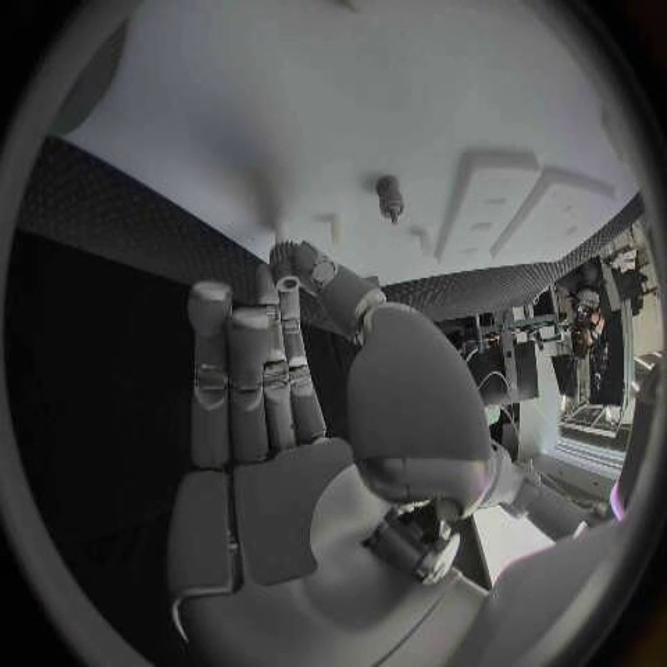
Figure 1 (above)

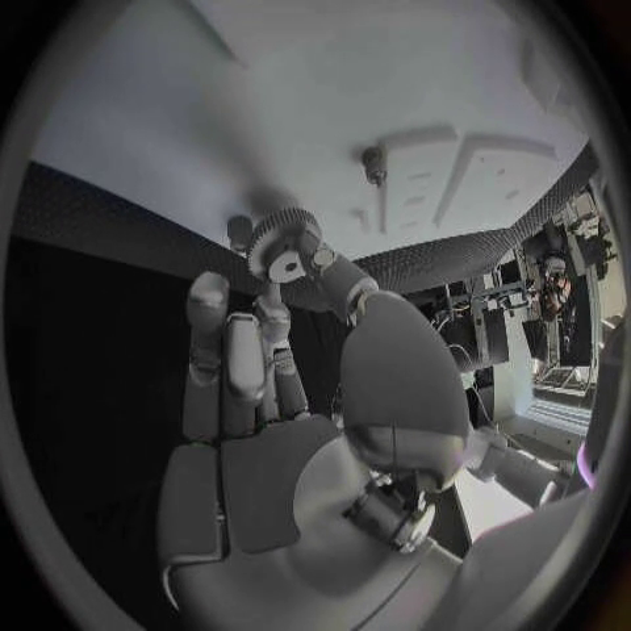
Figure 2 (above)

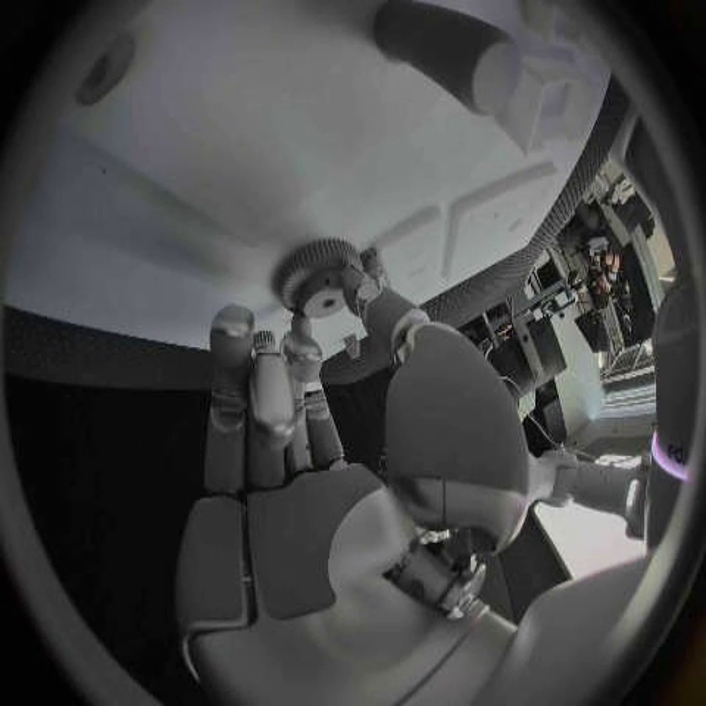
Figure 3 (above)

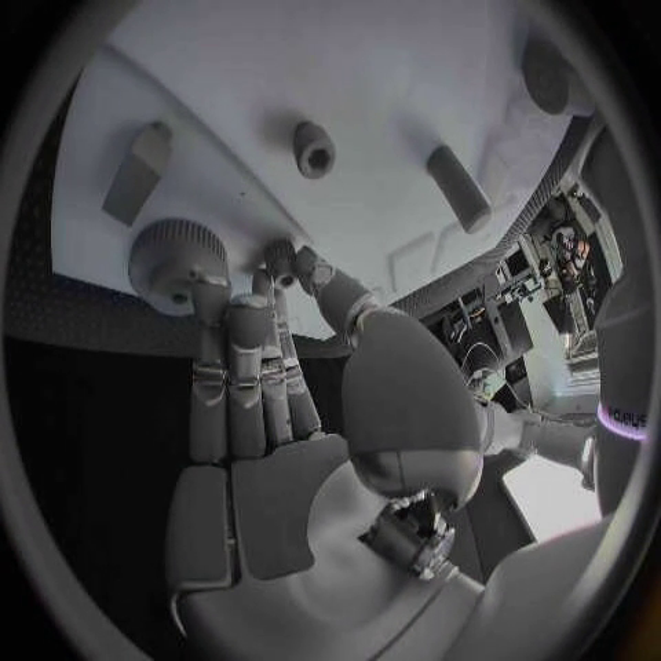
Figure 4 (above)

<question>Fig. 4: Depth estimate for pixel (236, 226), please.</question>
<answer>approx. 9.1 cm</answer>
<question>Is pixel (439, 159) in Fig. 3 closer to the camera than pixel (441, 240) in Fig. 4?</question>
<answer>yes</answer>
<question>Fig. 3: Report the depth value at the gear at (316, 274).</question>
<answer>approx. 11.9 cm</answer>
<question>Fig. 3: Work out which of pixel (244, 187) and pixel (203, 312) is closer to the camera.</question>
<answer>pixel (244, 187)</answer>
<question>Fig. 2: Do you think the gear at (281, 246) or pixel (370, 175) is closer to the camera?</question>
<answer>pixel (370, 175)</answer>
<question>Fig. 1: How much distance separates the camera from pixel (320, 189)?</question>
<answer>approx. 9.8 cm</answer>
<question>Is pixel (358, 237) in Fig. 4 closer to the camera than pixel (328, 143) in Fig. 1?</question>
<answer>no</answer>
